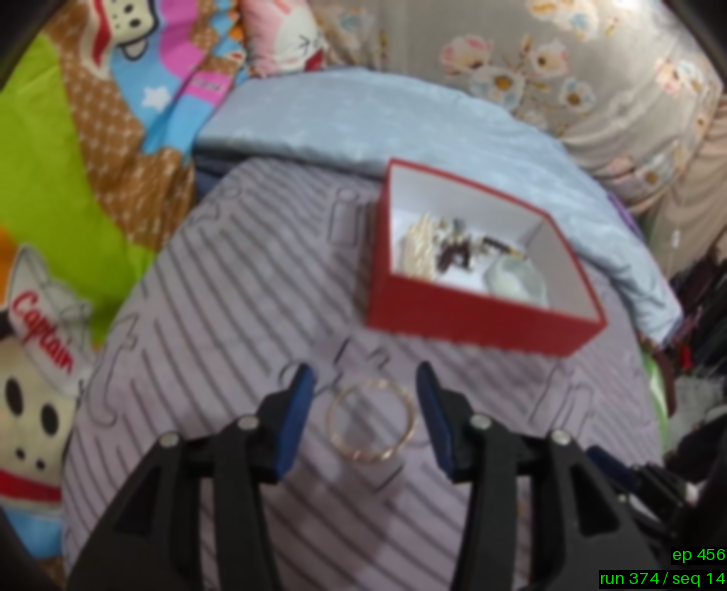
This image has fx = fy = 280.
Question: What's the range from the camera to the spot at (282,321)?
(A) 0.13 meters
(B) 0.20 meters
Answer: (B) 0.20 meters

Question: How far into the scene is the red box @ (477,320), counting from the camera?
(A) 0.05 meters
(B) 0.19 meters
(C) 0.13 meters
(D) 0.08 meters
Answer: (B) 0.19 meters

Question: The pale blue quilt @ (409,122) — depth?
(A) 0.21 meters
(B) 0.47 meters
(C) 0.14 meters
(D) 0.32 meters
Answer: (B) 0.47 meters

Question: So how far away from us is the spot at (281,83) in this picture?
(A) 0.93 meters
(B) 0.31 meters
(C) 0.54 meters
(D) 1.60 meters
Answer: (C) 0.54 meters

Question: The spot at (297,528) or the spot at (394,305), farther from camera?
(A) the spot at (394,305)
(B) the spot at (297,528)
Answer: (A) the spot at (394,305)

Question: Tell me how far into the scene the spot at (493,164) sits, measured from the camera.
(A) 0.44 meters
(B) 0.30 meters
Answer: (A) 0.44 meters

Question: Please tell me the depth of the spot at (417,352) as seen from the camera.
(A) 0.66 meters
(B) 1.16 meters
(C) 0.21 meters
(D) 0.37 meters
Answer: (C) 0.21 meters

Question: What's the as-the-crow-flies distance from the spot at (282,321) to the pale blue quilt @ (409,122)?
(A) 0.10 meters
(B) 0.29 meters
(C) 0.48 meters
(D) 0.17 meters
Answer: (C) 0.48 meters

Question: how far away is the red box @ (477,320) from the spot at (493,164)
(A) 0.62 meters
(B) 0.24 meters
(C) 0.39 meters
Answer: (C) 0.39 meters

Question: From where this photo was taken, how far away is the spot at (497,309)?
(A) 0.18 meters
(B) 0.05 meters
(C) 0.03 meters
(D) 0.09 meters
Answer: (A) 0.18 meters

